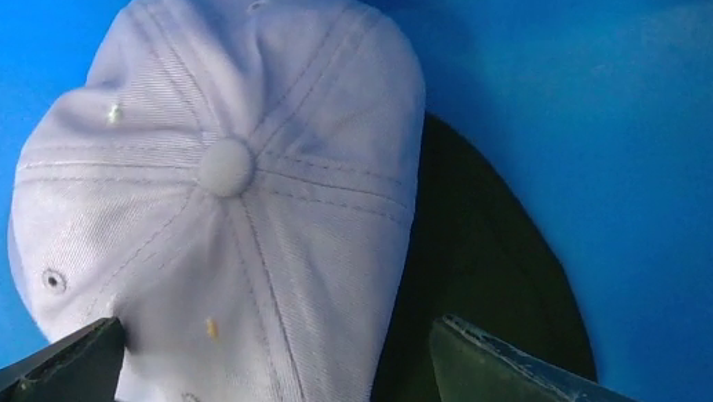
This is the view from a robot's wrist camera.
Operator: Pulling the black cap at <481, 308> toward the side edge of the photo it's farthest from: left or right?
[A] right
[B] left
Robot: B
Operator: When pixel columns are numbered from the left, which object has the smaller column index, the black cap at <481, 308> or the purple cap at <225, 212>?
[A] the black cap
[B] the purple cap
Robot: B
